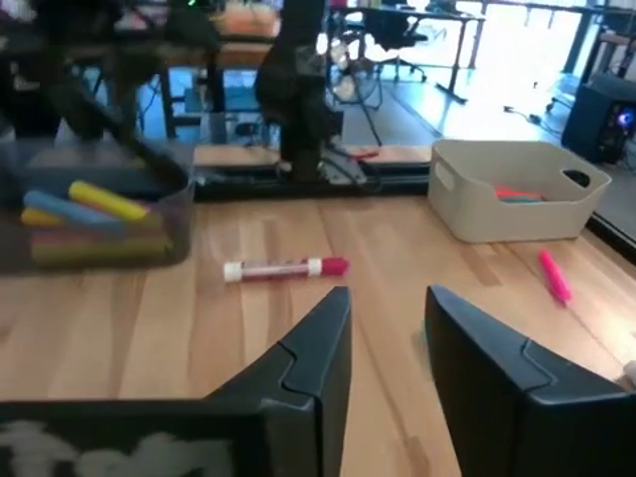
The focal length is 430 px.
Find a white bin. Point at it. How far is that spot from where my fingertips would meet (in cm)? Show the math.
Where the fingertips would meet: pixel (396, 308), depth ~ 10.9 cm
White bin: pixel (477, 166), depth ~ 60.0 cm
Ahead = object depth - fingertip depth = 60.0 - 10.9 = 49.1 cm
Right of the fingertips ~ 16.0 cm
Down from the fingertips ~ -11.4 cm
Distance = sqrt(ahead**2 + right**2 + down**2) = sqrt(49.1**2 + 16.0**2 + (-11.4)**2) = 52.9 cm
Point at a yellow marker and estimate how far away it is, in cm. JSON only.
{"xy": [97, 198], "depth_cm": 44.8}
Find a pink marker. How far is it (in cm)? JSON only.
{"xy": [559, 289], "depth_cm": 44.0}
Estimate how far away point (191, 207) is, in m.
0.421
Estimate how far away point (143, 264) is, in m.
0.414
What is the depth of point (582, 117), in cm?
322.2
